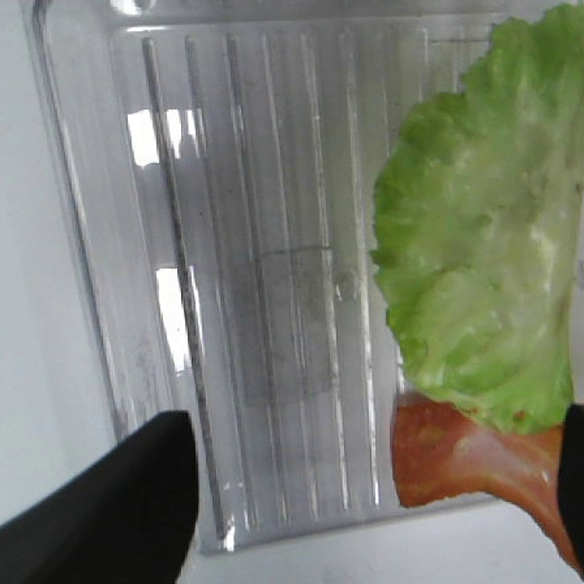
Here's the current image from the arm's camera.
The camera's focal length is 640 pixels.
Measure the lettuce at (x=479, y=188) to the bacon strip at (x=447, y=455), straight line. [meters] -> Approx. 0.110 m.
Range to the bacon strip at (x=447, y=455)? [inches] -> Approx. 8.9 in.
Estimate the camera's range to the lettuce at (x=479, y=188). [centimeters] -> Approx. 15.4 cm.
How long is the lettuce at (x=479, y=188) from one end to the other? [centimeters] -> Approx. 9.4 cm.
